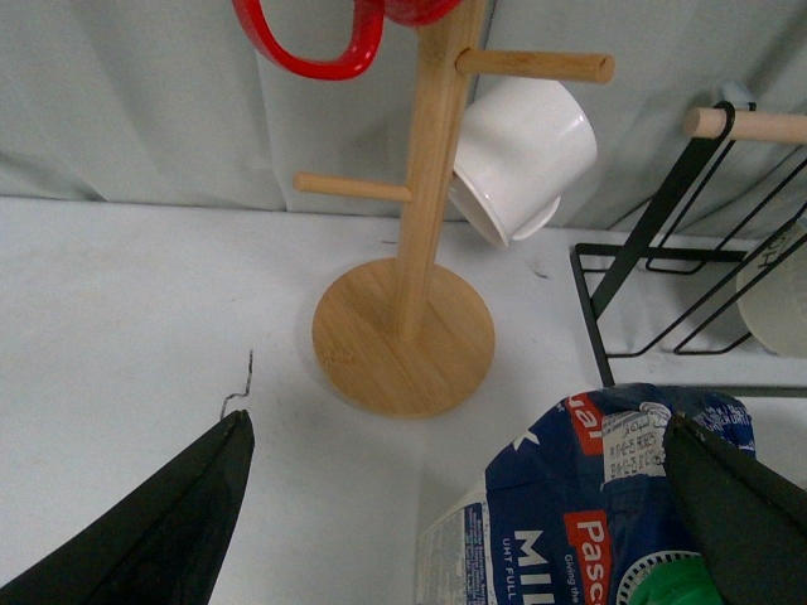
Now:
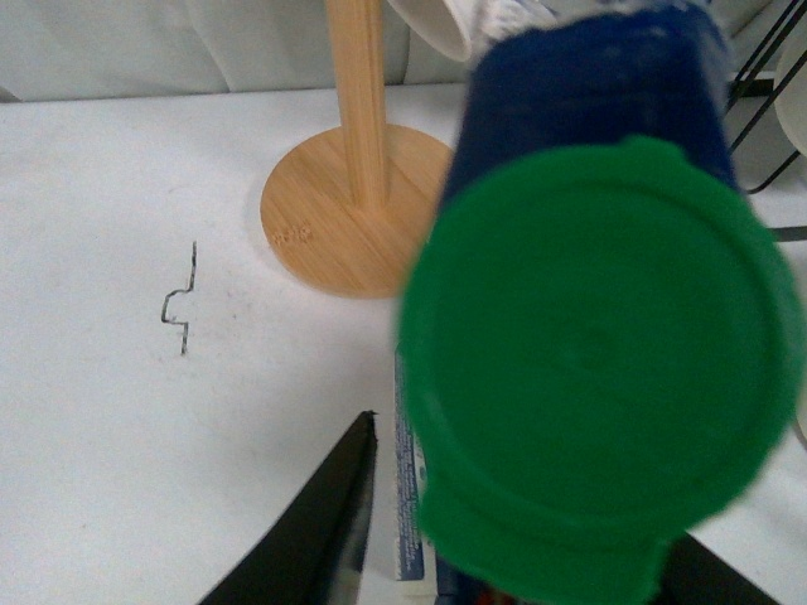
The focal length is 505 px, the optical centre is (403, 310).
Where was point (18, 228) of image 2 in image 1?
[99, 321]
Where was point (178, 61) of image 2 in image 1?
[252, 189]
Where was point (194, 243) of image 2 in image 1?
[251, 352]
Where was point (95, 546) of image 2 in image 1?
out of view
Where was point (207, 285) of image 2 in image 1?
[260, 392]
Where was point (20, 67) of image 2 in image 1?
[119, 182]
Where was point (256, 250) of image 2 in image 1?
[304, 363]
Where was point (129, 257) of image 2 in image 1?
[194, 359]
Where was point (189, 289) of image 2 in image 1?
[245, 394]
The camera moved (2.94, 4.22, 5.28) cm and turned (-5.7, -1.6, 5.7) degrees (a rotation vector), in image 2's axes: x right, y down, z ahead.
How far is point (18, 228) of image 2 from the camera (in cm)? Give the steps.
Match in image 1: (99, 321)
Lens distortion: small
Corrected for the turn = (99, 321) rotated by (5.7, 1.6, -5.7) degrees = (118, 300)
Disparity in x = 118 - 18 = 100 px
Pixels from centre = 118 - 403 = -285 px
Depth = (focal length × move right - pixels from centre × move ahead) / disparity = (505 × 2.94 - (-285) × 5.28) / 100 = (1484.7 - (-1504.8)) / 100 = 2989.5 / 100 = 29.9 cm
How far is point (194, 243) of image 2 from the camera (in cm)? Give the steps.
Match in image 1: (251, 352)
Lens distortion: small
Corrected for the turn = (251, 352) rotated by (5.7, 1.6, -5.7) degrees = (269, 316)
Disparity in x = 269 - 194 = 75 px
Pixels from centre = 269 - 403 = -134 px
Depth = (focal length × move right - pixels from centre × move ahead) / disparity = (505 × 2.94 - (-134) × 5.28) / 75 = (1484.7 - (-707.52)) / 75 = 2192.22 / 75 = 29.2 cm
